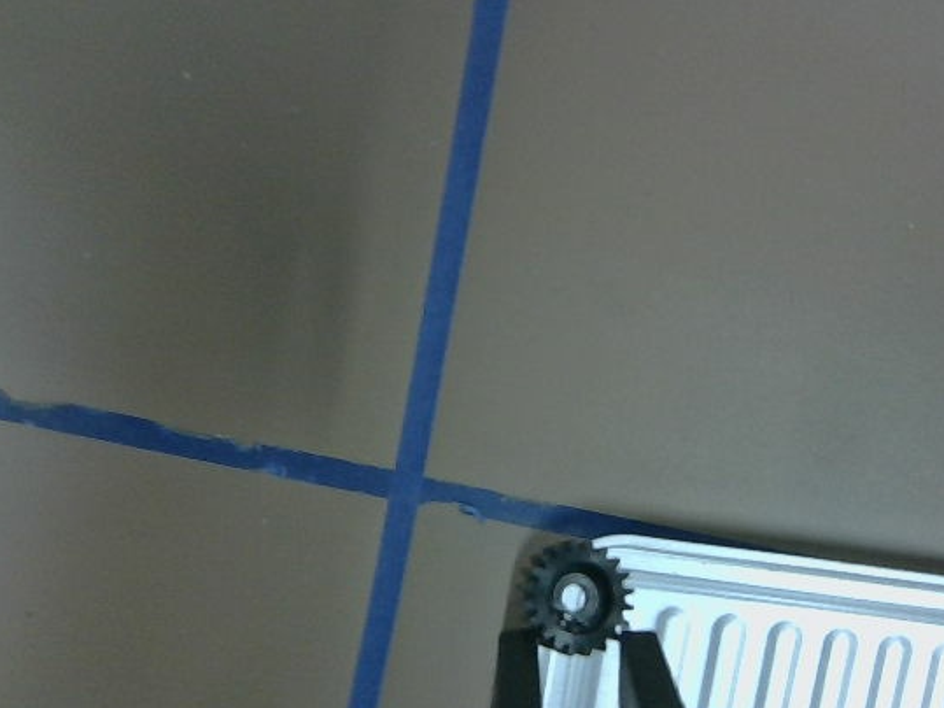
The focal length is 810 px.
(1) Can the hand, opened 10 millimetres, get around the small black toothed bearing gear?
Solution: no
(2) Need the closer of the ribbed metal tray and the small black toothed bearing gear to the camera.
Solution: the small black toothed bearing gear
